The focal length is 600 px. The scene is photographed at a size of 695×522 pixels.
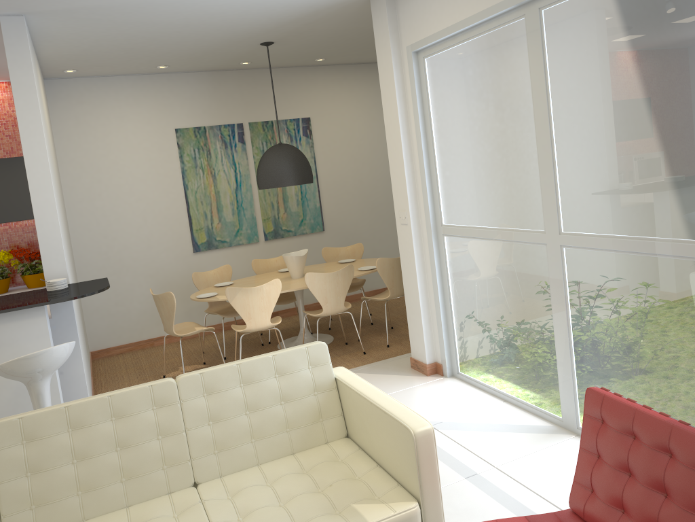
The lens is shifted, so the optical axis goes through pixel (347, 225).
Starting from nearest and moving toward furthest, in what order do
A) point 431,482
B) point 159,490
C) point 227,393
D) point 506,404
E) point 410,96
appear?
point 431,482
point 159,490
point 227,393
point 506,404
point 410,96

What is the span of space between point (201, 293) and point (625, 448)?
185 inches

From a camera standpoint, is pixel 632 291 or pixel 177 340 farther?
pixel 177 340

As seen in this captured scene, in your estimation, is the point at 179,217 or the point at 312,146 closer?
the point at 179,217

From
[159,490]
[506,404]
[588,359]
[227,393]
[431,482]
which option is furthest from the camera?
[506,404]

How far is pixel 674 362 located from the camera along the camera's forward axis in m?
3.03

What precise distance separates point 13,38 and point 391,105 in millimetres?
2854

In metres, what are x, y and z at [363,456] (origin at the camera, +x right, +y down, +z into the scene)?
(0.08, 1.10, 2.87)

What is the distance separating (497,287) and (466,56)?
64.7 inches

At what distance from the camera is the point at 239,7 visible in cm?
484

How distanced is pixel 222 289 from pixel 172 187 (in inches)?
64.5

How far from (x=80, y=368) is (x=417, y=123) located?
3221mm

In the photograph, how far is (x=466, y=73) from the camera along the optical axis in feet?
13.9

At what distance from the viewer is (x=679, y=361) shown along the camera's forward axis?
9.86 ft

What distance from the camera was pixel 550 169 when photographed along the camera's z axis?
3.61 m

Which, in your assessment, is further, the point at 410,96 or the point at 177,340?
the point at 177,340

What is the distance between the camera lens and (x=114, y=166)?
6.93 meters

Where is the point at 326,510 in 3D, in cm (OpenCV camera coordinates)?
(-9, 117, 248)

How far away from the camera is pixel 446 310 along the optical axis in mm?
4933

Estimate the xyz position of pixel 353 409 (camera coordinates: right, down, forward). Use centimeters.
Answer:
(3, 91, 298)

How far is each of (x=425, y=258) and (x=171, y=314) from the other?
2.41m

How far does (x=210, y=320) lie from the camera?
7.44 meters

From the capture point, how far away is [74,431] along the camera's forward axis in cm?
267
